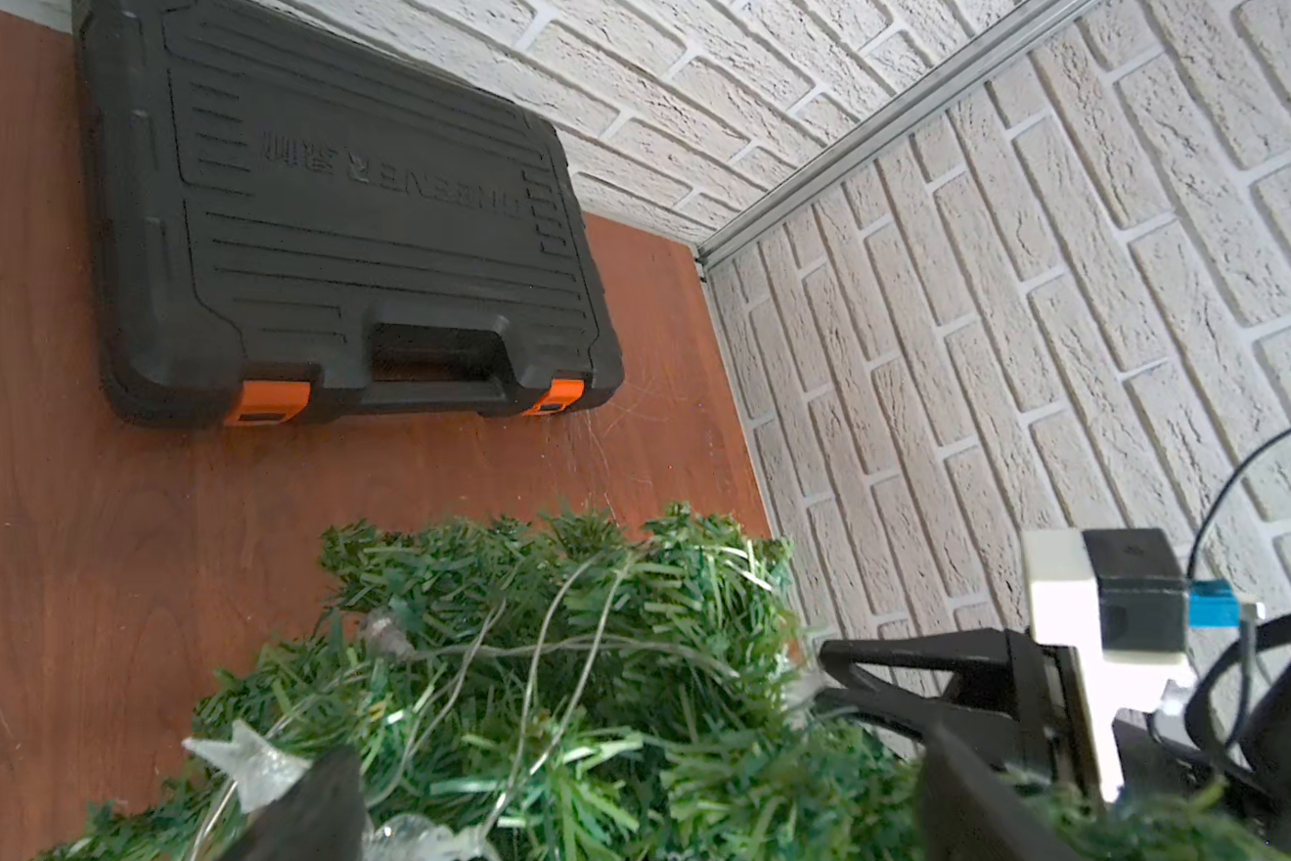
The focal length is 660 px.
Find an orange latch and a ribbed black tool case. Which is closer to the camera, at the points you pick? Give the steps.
Orange latch: at (273, 401), depth ≈ 38.3 cm
Ribbed black tool case: at (338, 217), depth ≈ 43.7 cm
Depths: 38.3 < 43.7
Closer to the camera: orange latch
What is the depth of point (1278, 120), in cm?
55.2
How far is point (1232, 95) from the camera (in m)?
0.573
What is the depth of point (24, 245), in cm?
37.7
